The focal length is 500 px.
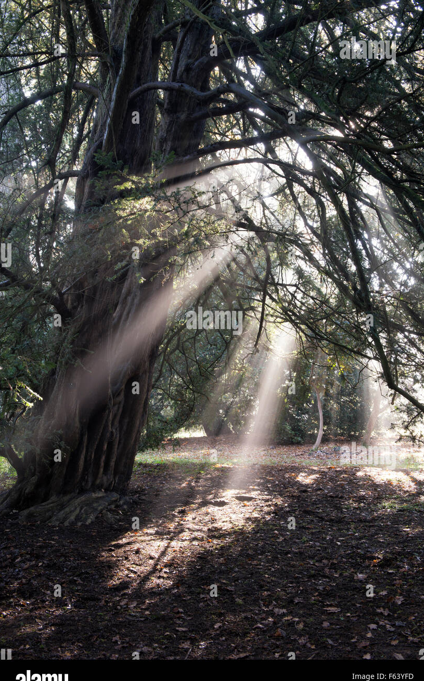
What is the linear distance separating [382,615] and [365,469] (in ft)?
24.4

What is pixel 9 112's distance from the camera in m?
6.11

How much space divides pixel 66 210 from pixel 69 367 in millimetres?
2067

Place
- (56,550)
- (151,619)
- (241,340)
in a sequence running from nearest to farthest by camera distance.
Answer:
(151,619) < (56,550) < (241,340)

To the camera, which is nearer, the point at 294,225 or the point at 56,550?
the point at 56,550

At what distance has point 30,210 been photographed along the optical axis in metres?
5.87

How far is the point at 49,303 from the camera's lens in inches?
201

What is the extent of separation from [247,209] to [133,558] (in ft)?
12.1

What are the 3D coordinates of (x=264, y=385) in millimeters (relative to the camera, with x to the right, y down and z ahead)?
(1742, 1509, 16509)

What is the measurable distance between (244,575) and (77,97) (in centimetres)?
653

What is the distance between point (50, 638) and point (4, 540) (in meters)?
1.98

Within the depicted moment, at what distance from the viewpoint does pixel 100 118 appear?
615cm

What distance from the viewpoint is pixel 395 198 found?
22.4 feet

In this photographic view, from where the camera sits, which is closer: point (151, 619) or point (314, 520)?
point (151, 619)

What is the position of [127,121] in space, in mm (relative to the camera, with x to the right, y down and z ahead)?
(-1033, -2683, 6152)

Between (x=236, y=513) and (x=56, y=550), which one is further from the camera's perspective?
(x=236, y=513)

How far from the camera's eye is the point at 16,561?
463 centimetres

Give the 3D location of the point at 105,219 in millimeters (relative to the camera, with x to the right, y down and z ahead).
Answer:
(-933, -1063, 4382)

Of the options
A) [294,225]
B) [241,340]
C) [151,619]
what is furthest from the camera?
[241,340]

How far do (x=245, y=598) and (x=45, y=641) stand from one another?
167 cm

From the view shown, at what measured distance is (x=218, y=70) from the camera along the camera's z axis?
8441mm

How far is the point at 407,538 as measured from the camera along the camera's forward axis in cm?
574

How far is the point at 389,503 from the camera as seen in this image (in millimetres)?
7451
